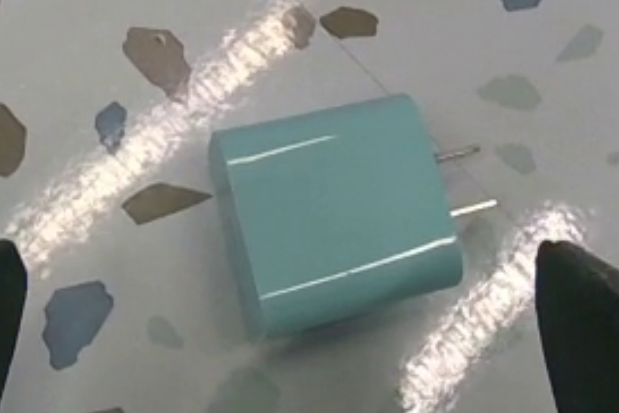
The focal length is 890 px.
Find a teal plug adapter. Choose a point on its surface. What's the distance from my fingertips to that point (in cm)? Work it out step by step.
Where the fingertips would meet: at (276, 262), depth: about 14.8 cm
Teal plug adapter: at (334, 223), depth: about 17.1 cm
Ahead = object depth - fingertip depth = 17.1 - 14.8 = 2.3 cm
Right of the fingertips: about 1.0 cm
Down from the fingertips: about -0.4 cm
Total distance = sqrt(ahead^2 + right^2 + down^2) = sqrt(2.3^2 + 1.0^2 + (-0.4)^2) = 2.5 cm
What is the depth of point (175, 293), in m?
0.19
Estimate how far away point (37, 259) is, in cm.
18.4
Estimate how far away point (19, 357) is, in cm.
17.8
